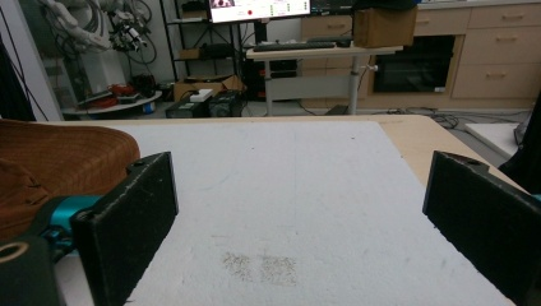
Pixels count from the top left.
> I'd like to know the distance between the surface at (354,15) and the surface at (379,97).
around 4.5 feet
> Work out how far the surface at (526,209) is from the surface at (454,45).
around 9.5 feet
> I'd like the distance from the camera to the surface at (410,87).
around 8.5 feet
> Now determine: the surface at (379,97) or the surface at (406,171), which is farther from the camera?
the surface at (379,97)
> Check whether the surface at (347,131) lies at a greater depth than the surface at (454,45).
no
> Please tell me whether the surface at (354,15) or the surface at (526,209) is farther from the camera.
the surface at (354,15)
